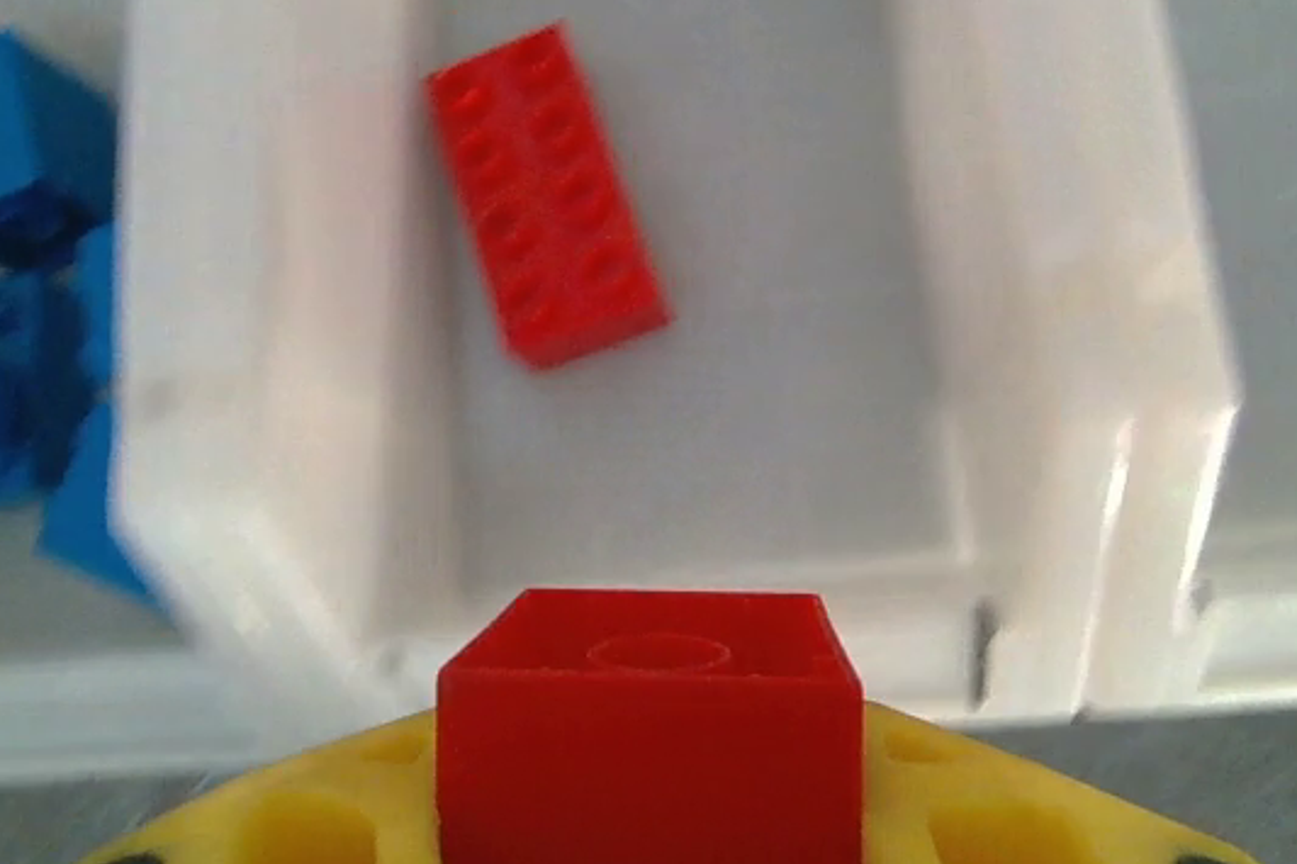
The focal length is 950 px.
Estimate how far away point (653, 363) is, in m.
0.199
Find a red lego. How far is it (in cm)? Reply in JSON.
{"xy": [648, 755], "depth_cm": 6.3}
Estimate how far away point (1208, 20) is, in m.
0.193
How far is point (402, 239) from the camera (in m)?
0.187
